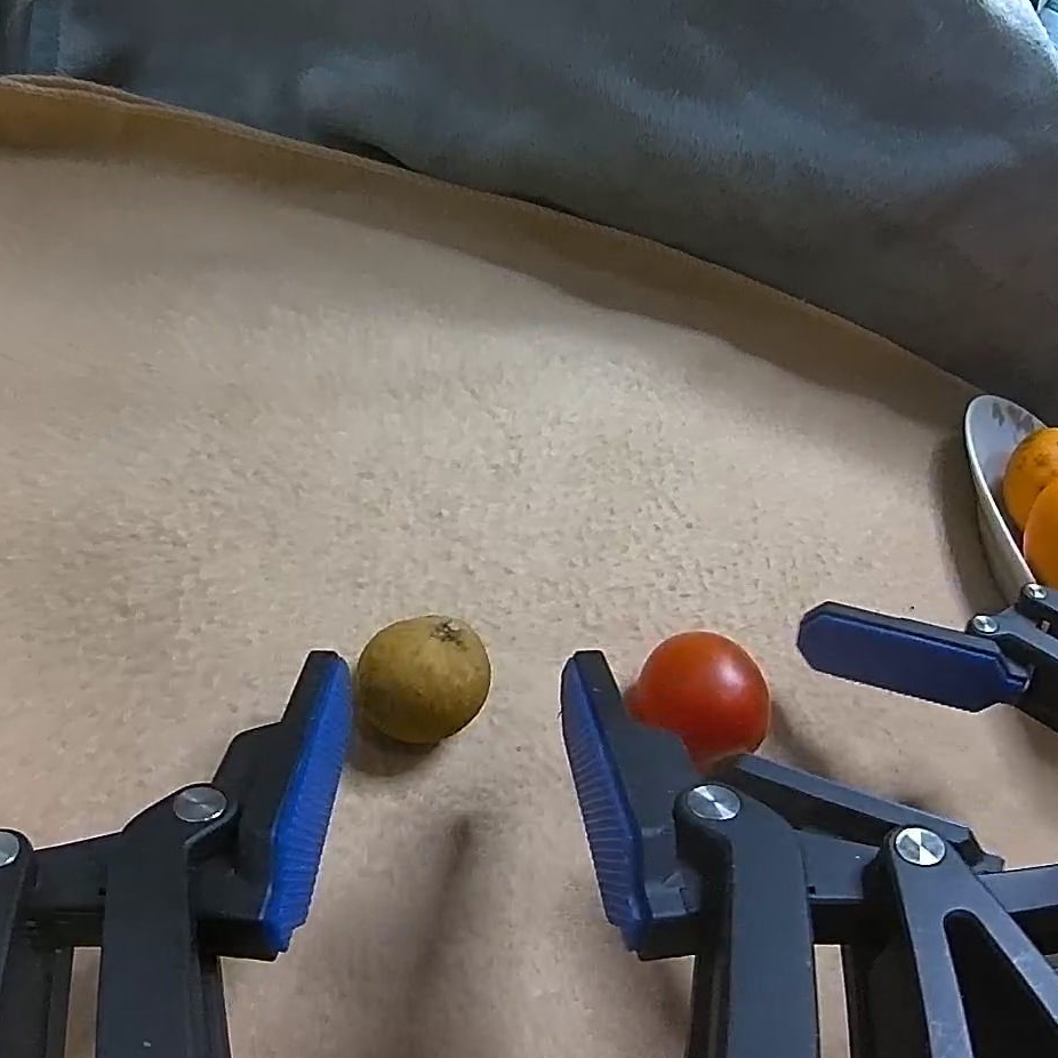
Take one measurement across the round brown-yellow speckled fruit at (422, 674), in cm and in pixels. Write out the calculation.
Actual size: about 2.4 cm
Opposite edges: (422, 616), (422, 744)
Size in the image = 744 - 616 = 128 px
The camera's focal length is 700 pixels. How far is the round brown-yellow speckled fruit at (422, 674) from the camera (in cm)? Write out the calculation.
Distance from the camera = focal length * actual size / size in the image = 700 * 2.4 / 128 = 13.1 cm
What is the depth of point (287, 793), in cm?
8.0
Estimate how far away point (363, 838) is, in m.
0.118
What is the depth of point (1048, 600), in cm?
13.4
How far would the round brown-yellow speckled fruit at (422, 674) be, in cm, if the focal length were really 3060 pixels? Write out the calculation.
Distance from the camera = focal length * actual size / size in the image = 3060 * 2.4 / 128 = 57.4 cm
